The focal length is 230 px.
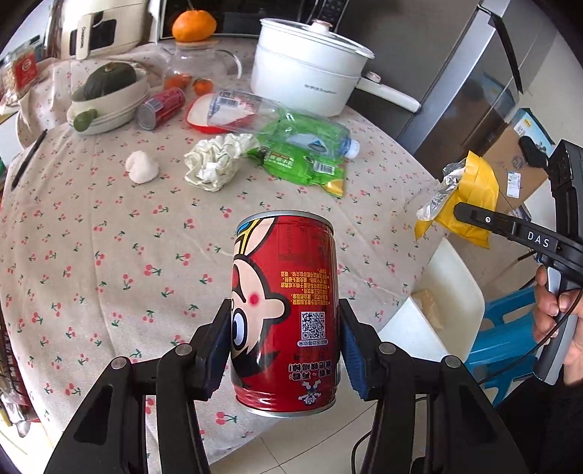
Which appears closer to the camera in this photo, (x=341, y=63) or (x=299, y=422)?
(x=341, y=63)

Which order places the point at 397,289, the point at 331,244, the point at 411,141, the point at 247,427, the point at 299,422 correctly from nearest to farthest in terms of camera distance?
the point at 331,244 < the point at 247,427 < the point at 397,289 < the point at 299,422 < the point at 411,141

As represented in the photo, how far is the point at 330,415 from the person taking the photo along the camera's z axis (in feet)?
1.39

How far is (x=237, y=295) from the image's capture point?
9.5cm

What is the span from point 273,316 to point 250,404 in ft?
0.13

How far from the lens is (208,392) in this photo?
2.38 inches

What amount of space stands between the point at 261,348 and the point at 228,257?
161 millimetres

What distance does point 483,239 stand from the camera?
15.2 centimetres

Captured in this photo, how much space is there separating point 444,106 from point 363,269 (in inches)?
21.30

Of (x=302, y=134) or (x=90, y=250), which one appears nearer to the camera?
(x=90, y=250)

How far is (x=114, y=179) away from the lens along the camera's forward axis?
23.7 centimetres

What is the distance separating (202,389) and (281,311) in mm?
42

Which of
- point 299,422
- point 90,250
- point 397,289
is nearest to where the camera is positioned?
point 90,250

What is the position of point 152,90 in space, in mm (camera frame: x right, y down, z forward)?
(-311, -337, 375)

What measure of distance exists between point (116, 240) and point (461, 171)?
1.105 ft

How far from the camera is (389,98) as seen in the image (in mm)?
477

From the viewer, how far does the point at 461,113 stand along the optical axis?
503 millimetres

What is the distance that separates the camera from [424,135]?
54.1 centimetres

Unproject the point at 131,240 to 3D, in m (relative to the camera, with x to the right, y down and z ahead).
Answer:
(-0.171, 0.002, 0.204)

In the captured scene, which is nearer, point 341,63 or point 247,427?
point 247,427

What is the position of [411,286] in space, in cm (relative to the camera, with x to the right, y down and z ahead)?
(16.3, 6.6, 27.8)

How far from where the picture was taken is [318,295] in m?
0.09

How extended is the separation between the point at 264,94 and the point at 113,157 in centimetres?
30.9
